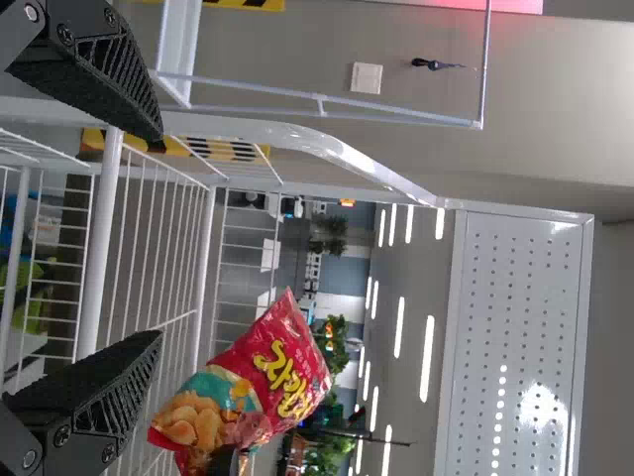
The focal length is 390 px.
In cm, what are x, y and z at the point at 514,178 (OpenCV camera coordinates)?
(80.4, -22.4, 156.9)

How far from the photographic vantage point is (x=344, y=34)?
159.7 centimetres

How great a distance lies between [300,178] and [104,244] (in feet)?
5.539

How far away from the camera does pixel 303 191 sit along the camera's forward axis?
1.780ft

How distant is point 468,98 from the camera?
5.092 ft

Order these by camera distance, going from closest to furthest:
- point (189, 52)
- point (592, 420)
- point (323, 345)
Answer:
point (189, 52) < point (592, 420) < point (323, 345)

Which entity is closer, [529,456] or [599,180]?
[529,456]

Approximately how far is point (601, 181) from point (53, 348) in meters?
1.806

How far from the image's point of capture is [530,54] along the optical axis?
5.112 feet

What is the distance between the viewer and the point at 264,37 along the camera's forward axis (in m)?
1.614

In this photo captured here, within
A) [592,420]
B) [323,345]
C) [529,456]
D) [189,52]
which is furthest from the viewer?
[323,345]

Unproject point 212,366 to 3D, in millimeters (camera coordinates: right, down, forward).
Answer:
(-120, 153, 448)

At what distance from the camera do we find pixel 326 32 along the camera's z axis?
160.2 cm

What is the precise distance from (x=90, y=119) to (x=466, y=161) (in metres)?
1.476

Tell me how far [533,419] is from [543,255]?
223 millimetres

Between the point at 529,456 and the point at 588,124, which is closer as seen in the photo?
the point at 529,456

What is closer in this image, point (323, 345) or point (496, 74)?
point (496, 74)

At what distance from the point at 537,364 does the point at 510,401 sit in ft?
0.202

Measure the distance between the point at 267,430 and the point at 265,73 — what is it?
146.1cm

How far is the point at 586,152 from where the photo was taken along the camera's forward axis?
1.515 m

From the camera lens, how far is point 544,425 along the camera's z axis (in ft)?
1.710

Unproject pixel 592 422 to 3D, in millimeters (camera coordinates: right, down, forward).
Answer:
(1562, 1066, 2176)

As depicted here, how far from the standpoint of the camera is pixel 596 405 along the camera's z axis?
7.105 feet
